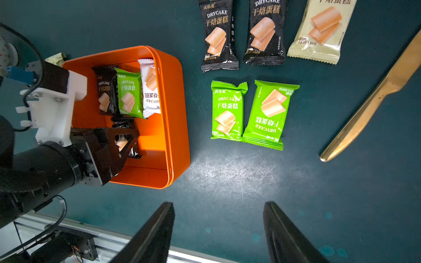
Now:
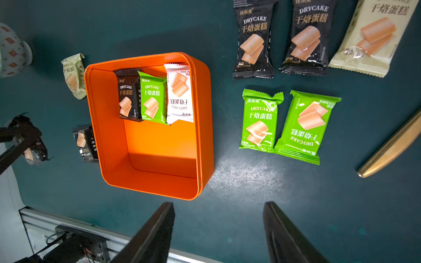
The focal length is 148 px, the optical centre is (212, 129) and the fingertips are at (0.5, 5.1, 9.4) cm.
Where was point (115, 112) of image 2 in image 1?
[95, 108]
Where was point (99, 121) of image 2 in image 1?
[81, 118]
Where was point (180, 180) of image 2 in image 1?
[157, 172]
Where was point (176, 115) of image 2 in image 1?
[151, 108]
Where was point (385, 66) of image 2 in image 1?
[336, 53]
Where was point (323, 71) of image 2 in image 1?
[280, 60]
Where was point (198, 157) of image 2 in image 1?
[168, 147]
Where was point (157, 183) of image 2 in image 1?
[133, 175]
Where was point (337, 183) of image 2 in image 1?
[302, 168]
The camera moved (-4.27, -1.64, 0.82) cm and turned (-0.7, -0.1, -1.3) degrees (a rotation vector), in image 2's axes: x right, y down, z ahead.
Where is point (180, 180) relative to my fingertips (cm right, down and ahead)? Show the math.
Same point in image 1: (157, 172)
Lens distortion: small
Corrected for the turn = (157, 172) rotated by (0.7, 0.1, 1.3) degrees = (157, 169)
Shift in x = 157 - 180 = -23 px
Pixels from centre = 157 - 212 = -55 px
Depth = (focal length × move right - pixels from centre × move ahead) / shift = (148 × (-4.27) - (-55) × 0.82) / (-23) = (-631.96 - (-45.1)) / (-23) = -586.86 / (-23) = 25.5 cm
Right of the camera ≈ -5.5 cm
Down from the camera ≈ 8.2 cm
From the fingertips = (right, down, depth) - fingertips = (-5.5, 8.2, 25.5) - (0.5, 5.1, 9.4) = (-6.0, 3.1, 16.1) cm
Would the fingertips close on that exact spot? no
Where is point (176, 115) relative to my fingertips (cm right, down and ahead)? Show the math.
Same point in image 1: (151, 108)
Lens distortion: small
Corrected for the turn = (151, 108) rotated by (0.7, 0.1, 1.3) degrees = (152, 105)
Shift in x = 152 - 176 = -24 px
Pixels from centre = 152 - 212 = -60 px
Depth = (focal length × move right - pixels from centre × move ahead) / shift = (148 × (-4.27) - (-60) × 0.82) / (-24) = (-631.96 - (-49.2)) / (-24) = -582.76 / (-24) = 24.3 cm
Right of the camera = (x - centre x) × depth / focal length = (176 - 212) × 24.3 / 148 = -5.9 cm
Down from the camera = (y - centre y) × depth / focal length = (115 - 129) × 24.3 / 148 = -2.3 cm
From the fingertips = (right, down, depth) - fingertips = (-5.9, -2.3, 24.3) - (0.5, 5.1, 9.4) = (-6.4, -7.4, 14.9) cm
Would the fingertips close on that exact spot? no
